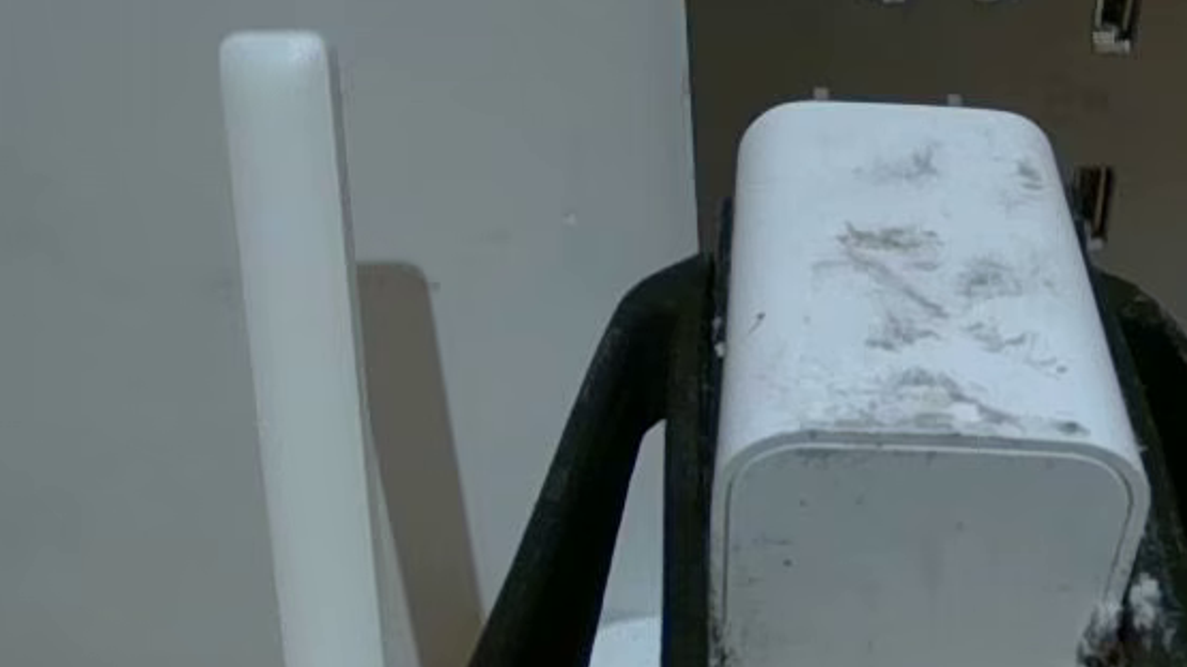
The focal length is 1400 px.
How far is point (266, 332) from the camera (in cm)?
17.2
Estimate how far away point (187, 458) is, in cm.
24.2
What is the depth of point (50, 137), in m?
0.206
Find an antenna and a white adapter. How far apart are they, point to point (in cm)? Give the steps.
Antenna: at (332, 550), depth ≈ 17.8 cm
White adapter: at (931, 475), depth ≈ 8.6 cm
Gap in the image plane ≈ 6.8 cm
Depth gap = 17.8 - 8.6 = 9.2 cm
Total distance = √(gap in the image plane² + depth gap²) = √(6.8² + 9.2²) = 11.4 cm
